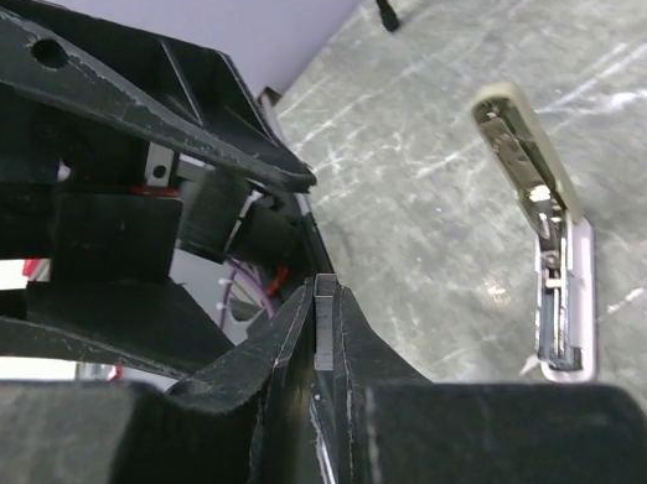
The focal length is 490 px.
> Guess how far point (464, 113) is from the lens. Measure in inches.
Estimated at 16.5 in.
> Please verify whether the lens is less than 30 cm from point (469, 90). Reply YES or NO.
NO
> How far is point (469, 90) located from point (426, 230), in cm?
Around 13.3 cm.
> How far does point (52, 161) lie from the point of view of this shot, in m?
Estimated at 0.175 m.
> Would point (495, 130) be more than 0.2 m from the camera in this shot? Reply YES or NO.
YES
